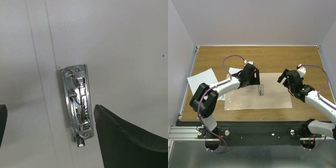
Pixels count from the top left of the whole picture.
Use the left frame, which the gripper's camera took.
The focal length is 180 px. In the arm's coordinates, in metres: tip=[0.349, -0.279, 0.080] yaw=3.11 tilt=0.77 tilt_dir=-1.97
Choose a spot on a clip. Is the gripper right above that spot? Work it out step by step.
Clip: pixel (77, 105)
Going straight down, the gripper lands at: (33, 93)
Error right in the picture ~ 0.053 m
Error up in the picture ~ -0.017 m
Picture right, in the arm's axes = (cos(yaw), sin(yaw)) = (cos(3.11), sin(3.11)) = (-1.000, 0.032)
Picture up, in the arm's axes = (-sin(yaw), cos(yaw)) = (-0.032, -1.000)
Move = error right * picture right + error up * picture up = 0.053 * (-1.000, 0.032) + (-0.017) * (-0.032, -1.000) = (-0.052, 0.019) m
New position = tip + move = (0.349, -0.279) + (-0.052, 0.019) = (0.297, -0.260) m
Distance to move = sqrt((-0.052)**2 + 0.019**2) = 0.055 m
Lined up (within 0.02 m)? 0.055 >= 0.02, so no
